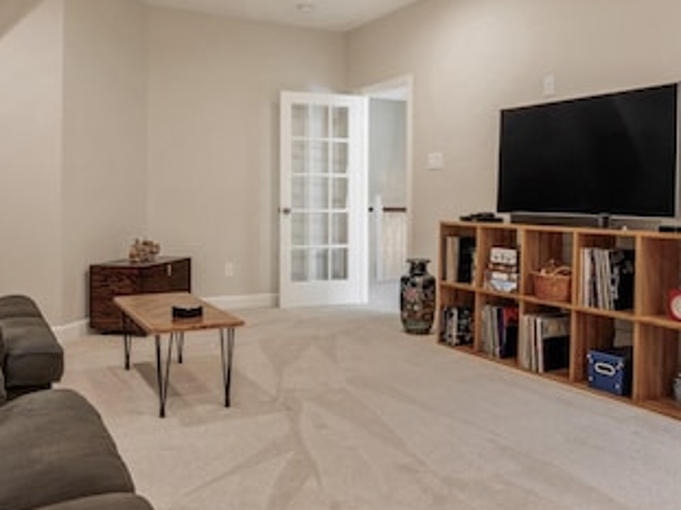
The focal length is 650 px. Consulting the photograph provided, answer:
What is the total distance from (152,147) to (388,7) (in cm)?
240

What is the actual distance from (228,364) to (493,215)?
2.18 m

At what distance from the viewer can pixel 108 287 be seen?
4.66m

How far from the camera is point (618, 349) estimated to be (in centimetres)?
372

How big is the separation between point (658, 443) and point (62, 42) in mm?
4167

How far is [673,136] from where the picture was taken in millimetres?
3288

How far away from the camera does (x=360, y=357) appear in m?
4.22

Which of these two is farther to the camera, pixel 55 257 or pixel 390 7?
pixel 390 7

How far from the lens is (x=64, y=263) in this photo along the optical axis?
4.42 metres

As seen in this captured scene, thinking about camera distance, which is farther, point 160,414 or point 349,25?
point 349,25

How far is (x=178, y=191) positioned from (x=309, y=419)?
3161mm

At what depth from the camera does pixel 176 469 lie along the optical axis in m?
2.53

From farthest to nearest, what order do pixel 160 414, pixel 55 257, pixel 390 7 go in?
pixel 390 7 > pixel 55 257 > pixel 160 414

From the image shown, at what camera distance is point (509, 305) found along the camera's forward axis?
4383mm

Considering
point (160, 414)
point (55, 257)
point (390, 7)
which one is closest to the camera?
point (160, 414)

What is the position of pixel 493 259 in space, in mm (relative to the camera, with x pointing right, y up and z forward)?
(981, -10, 4272)

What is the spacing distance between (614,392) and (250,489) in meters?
2.08

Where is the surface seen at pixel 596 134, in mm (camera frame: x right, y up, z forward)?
(1441, 694, 3683)

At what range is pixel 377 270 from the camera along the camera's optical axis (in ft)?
26.4

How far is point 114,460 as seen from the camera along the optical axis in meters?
1.62

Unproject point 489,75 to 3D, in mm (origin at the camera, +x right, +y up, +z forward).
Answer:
(1069, 1309, 4624)

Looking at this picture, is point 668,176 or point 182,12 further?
point 182,12

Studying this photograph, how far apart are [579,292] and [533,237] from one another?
20.3 inches
